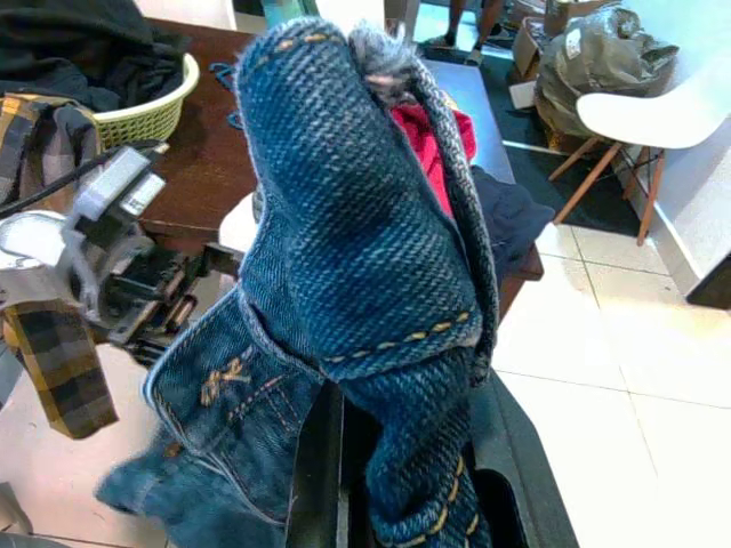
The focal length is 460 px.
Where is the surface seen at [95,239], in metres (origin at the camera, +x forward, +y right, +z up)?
(0.287, -0.165, 0.017)

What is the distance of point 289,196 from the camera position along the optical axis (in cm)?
6.3

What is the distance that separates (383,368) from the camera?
2.40 inches

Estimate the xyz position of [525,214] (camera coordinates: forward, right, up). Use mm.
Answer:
(602, 211, 69)

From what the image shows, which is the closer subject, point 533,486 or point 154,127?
point 533,486

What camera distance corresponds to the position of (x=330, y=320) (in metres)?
0.063

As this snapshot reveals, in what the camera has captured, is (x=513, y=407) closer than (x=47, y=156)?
Yes

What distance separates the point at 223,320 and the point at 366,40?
8.8cm

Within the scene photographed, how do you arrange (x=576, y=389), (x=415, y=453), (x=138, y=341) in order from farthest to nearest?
(x=576, y=389)
(x=138, y=341)
(x=415, y=453)

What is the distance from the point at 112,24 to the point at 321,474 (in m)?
0.709

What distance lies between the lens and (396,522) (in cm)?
6.2

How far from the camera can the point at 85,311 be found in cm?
31.7

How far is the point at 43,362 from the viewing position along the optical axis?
580 millimetres

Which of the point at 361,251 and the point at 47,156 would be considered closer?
the point at 361,251

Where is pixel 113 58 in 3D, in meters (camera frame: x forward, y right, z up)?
(0.626, -0.336, 0.281)

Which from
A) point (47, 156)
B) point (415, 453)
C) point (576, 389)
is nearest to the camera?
point (415, 453)

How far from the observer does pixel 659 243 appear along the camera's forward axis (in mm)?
1562

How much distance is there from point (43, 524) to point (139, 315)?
2.692ft

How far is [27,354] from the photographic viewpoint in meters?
0.556

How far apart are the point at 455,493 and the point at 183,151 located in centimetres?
70.7

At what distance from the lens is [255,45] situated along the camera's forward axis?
2.39 inches

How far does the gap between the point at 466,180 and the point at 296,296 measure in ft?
0.112

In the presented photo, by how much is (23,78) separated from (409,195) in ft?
2.157
